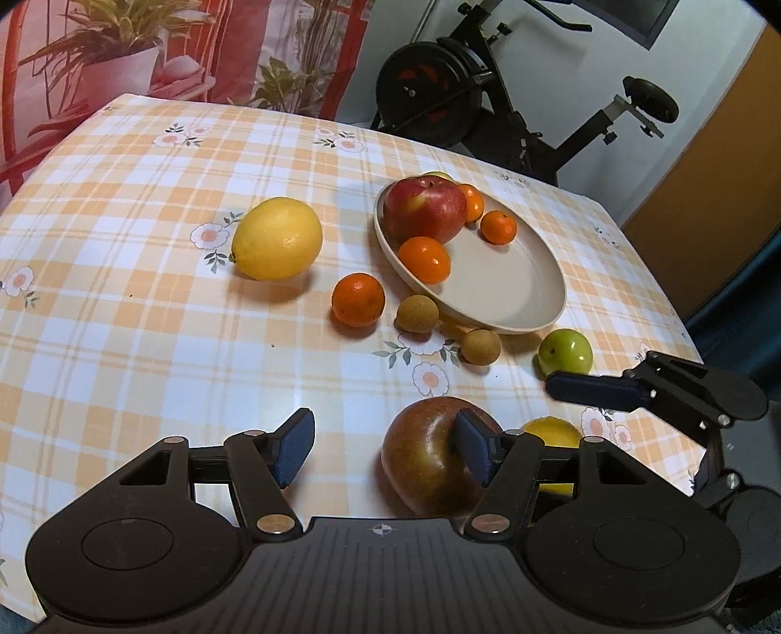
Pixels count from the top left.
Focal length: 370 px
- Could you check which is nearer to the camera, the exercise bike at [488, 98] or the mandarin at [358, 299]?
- the mandarin
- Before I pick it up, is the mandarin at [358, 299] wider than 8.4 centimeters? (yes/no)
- no
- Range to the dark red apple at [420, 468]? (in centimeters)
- roughly 14.6 centimeters
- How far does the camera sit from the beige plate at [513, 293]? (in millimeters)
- roughly 324 millimeters
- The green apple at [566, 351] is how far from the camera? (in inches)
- roughly 9.9 inches
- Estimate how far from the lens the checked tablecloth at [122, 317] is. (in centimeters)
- roughly 19.3 centimeters
